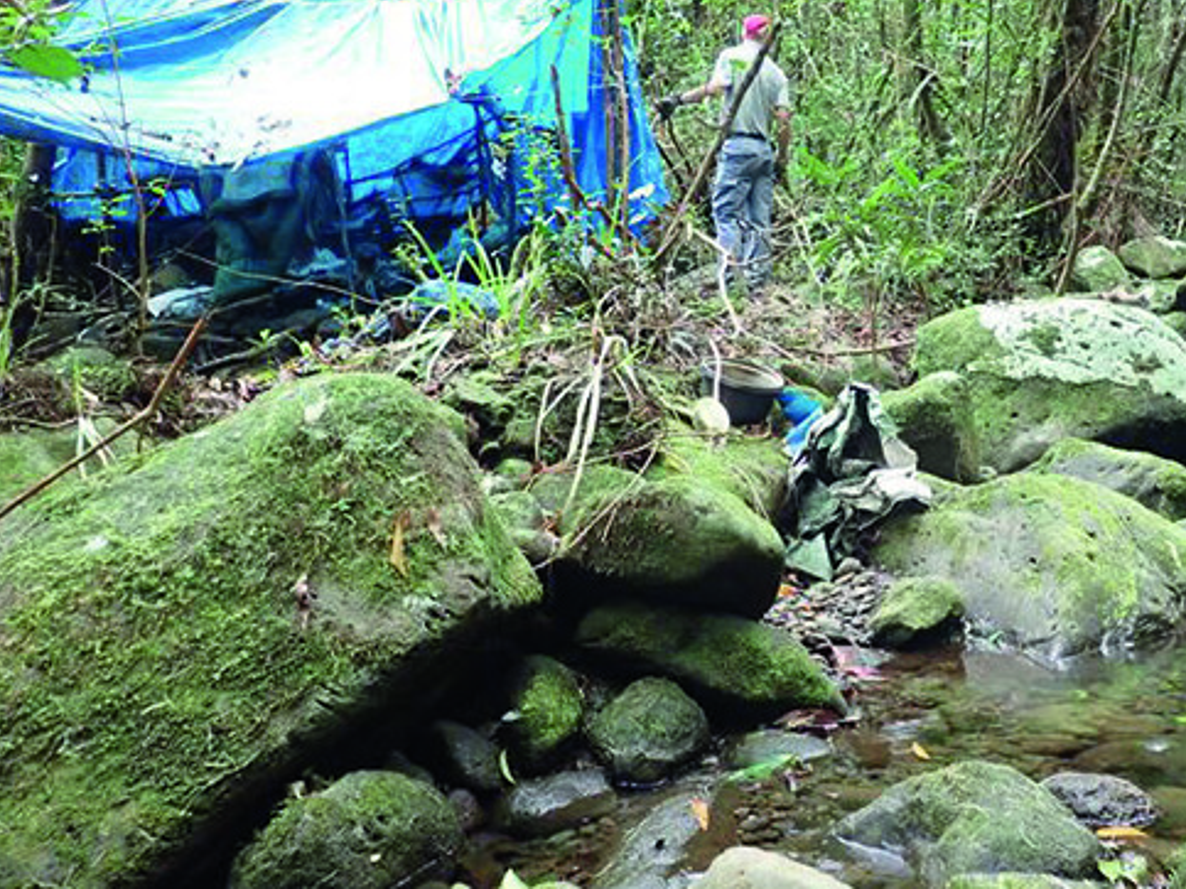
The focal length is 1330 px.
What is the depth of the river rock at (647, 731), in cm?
306.8
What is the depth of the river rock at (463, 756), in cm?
290.4
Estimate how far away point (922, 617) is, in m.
3.84
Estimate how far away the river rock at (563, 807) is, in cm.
287.7
